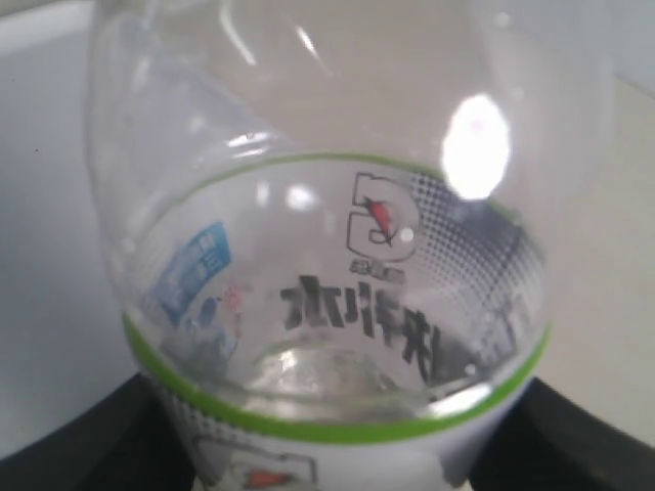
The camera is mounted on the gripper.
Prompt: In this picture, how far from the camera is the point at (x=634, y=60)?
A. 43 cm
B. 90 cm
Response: A.

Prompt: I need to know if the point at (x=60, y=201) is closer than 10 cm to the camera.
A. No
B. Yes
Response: A.

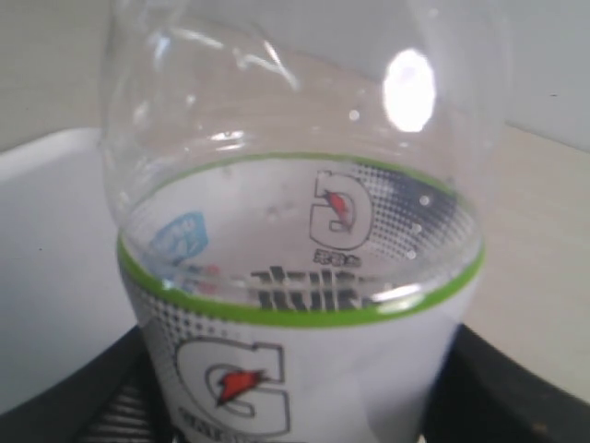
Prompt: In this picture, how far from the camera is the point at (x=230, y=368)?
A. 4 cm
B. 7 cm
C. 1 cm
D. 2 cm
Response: B.

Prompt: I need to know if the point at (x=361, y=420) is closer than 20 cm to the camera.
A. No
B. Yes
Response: B.

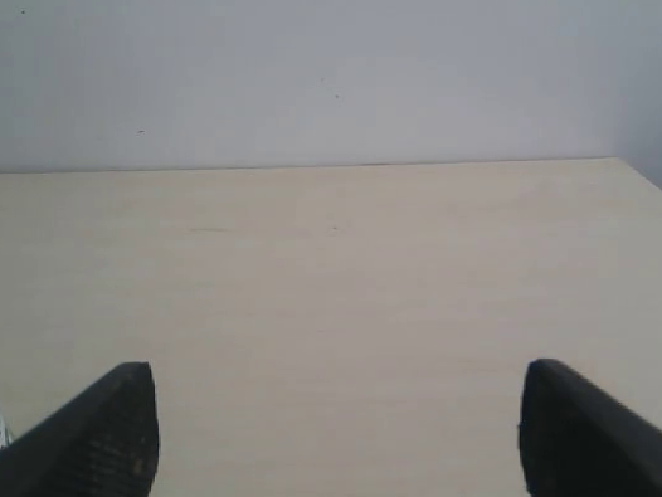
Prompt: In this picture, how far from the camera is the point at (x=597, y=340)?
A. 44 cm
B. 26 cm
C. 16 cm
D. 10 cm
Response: A.

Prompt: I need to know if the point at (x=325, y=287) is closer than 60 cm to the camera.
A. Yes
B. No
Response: A.

